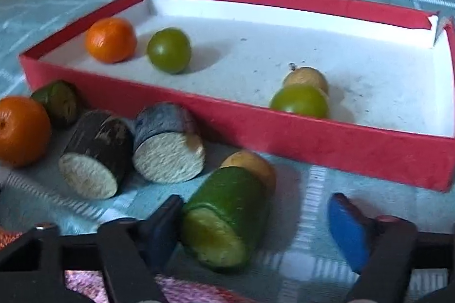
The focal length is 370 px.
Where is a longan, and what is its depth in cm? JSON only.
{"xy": [253, 164], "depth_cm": 16.1}
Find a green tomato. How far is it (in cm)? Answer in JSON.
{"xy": [169, 50], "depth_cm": 25.6}
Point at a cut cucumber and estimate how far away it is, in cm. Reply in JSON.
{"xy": [225, 220], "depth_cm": 12.9}
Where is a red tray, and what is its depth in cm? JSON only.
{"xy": [323, 140], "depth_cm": 17.4}
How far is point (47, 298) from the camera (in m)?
0.053
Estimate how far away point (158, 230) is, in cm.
10.1
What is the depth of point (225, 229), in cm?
12.8
